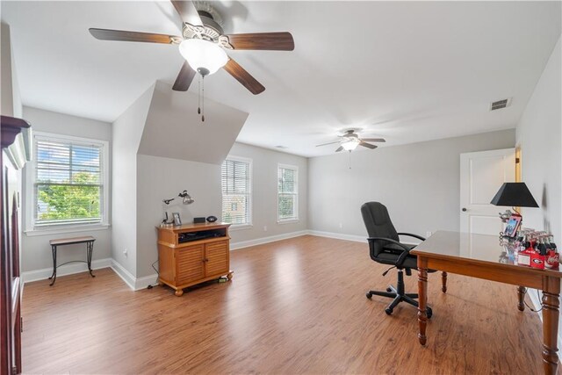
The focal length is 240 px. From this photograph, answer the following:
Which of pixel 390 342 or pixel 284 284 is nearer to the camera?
pixel 390 342

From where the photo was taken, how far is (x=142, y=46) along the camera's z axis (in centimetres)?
195

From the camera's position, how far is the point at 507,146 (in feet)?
14.3

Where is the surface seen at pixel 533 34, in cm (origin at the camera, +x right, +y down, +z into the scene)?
(191, -116, 179)

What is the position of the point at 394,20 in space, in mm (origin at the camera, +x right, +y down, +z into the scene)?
(787, -1155, 1635)

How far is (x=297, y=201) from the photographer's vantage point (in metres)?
7.04

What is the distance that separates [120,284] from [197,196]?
5.12ft

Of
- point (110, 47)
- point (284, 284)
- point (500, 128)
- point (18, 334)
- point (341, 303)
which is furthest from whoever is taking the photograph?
point (500, 128)

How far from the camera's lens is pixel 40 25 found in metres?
1.74

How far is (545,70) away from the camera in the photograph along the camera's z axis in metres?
2.24

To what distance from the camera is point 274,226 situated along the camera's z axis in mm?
6305

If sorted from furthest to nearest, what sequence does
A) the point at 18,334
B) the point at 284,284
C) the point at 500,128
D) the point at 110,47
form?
the point at 500,128
the point at 284,284
the point at 110,47
the point at 18,334

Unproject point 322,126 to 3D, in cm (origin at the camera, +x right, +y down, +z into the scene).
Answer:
(73, -107, 412)

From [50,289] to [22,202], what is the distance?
1283 mm

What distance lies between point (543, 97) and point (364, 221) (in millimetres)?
2125

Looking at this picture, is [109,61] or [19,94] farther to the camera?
[19,94]

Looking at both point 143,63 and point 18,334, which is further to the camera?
point 143,63

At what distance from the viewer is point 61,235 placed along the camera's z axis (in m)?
3.58

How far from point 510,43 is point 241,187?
4.78m

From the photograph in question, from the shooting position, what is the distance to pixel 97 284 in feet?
10.7

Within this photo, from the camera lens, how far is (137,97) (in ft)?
9.80

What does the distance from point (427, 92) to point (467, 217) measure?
3012mm

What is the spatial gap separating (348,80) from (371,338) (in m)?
2.49
